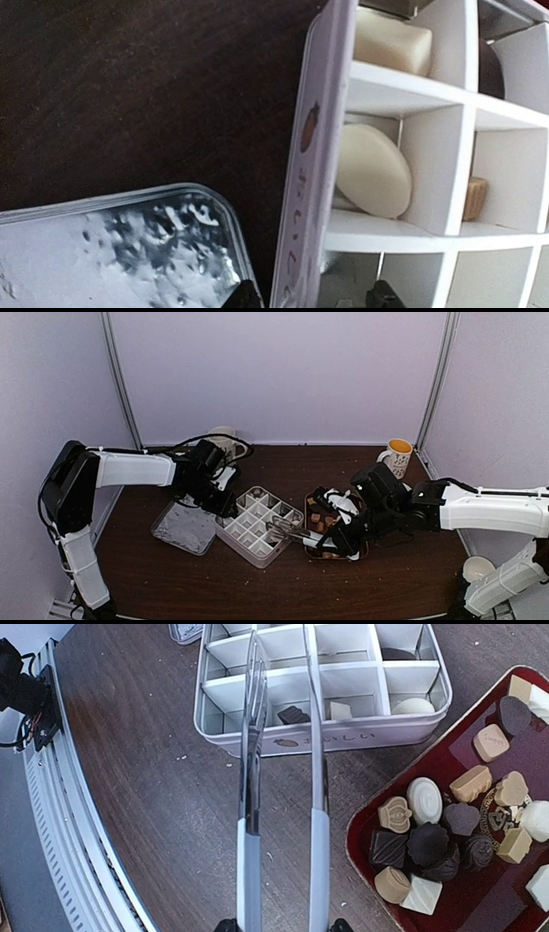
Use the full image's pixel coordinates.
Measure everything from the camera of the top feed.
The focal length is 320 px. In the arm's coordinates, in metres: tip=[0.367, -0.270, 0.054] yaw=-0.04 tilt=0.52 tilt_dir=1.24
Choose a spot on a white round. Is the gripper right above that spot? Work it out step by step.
White round: at (374, 169)
Spot straight below the gripper: (296, 255)
Gap right in the picture ~ 0.024 m
Gap up in the picture ~ 0.041 m
Picture right, in the arm's axes = (cos(yaw), sin(yaw)) = (cos(-0.04), sin(-0.04)) = (0.999, -0.040)
Picture up, in the arm's axes = (-sin(yaw), cos(yaw)) = (0.040, 0.999)
Move = gap right * picture right + gap up * picture up = 0.024 * (0.999, -0.040) + 0.041 * (0.040, 0.999) = (0.026, 0.040) m
New position = tip + move = (0.367, -0.270) + (0.026, 0.040) = (0.393, -0.230) m
Length of the move = sqrt(0.026**2 + 0.040**2) = 0.048 m
Lined up (within 0.02 m)? 0.048 >= 0.02, so no
